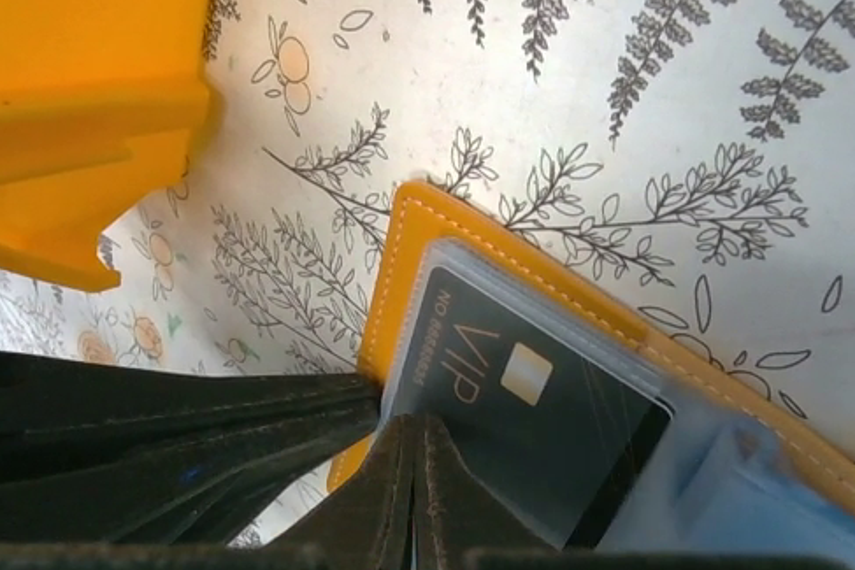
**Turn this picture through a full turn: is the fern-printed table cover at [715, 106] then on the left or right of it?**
Right.

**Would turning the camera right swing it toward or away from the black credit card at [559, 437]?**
Toward.

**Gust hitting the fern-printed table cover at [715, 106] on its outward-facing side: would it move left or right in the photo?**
Left.

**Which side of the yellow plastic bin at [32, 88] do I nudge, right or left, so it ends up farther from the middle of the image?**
Right.

